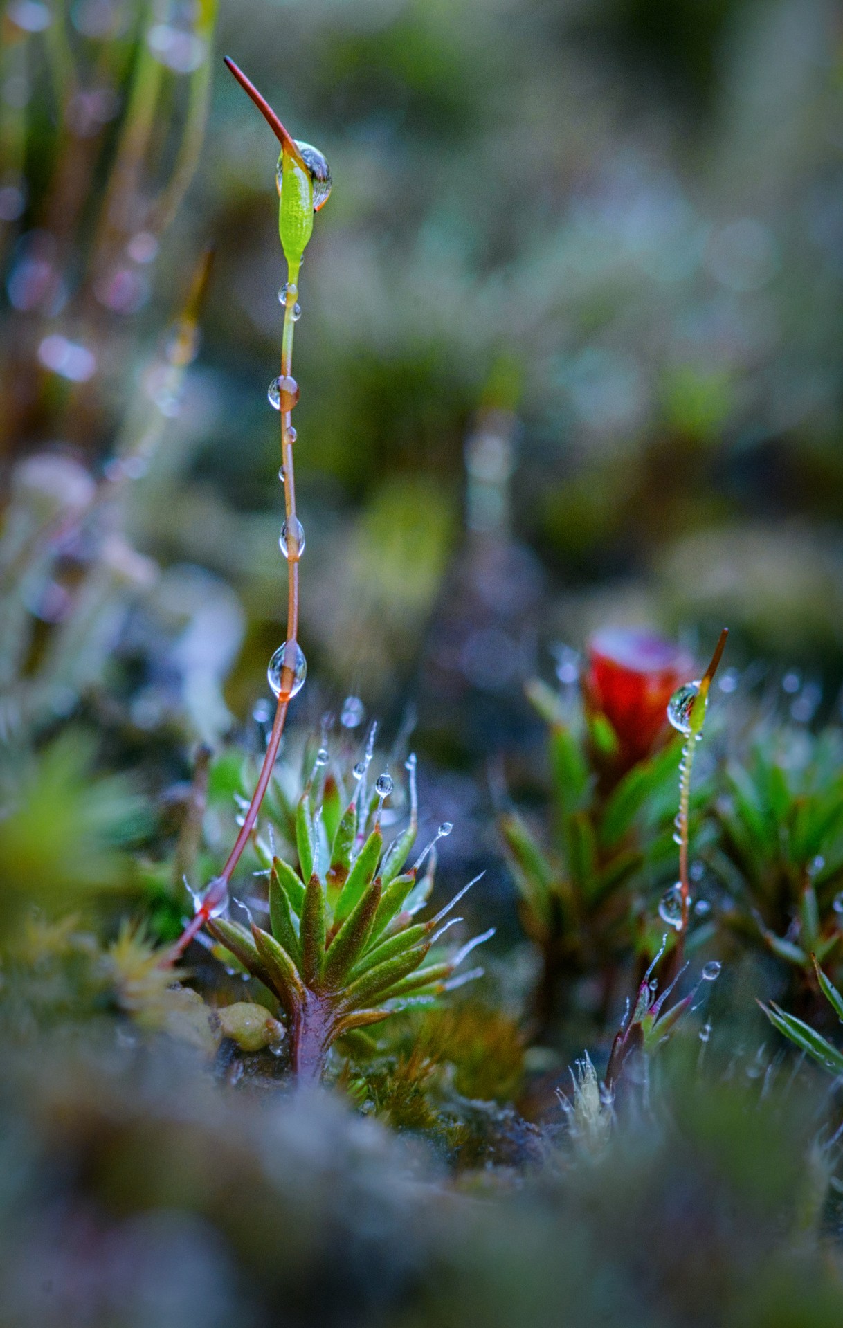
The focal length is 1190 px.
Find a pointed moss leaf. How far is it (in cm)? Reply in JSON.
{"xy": [527, 865], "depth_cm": 2.6}
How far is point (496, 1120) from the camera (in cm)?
2.3
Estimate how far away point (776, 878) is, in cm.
2.6
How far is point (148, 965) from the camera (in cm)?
2.2
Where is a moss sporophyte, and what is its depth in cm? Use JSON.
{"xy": [341, 817], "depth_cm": 2.2}
